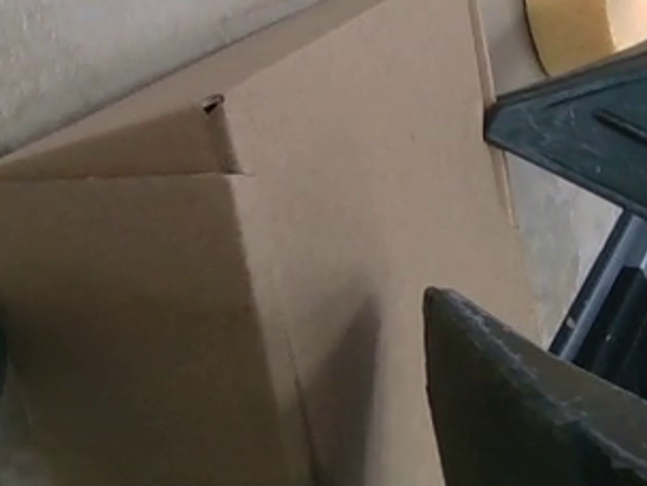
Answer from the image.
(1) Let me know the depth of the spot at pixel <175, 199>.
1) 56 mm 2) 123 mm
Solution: 2
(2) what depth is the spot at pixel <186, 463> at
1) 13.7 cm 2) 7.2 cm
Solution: 1
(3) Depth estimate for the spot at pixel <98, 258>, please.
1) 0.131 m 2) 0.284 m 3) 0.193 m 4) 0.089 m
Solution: 1
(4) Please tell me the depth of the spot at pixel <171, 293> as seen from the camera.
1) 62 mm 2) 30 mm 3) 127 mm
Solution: 3
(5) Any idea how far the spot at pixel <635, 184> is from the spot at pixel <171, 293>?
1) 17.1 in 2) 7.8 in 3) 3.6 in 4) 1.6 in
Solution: 2
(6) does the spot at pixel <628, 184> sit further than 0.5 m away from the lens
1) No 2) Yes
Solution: 1
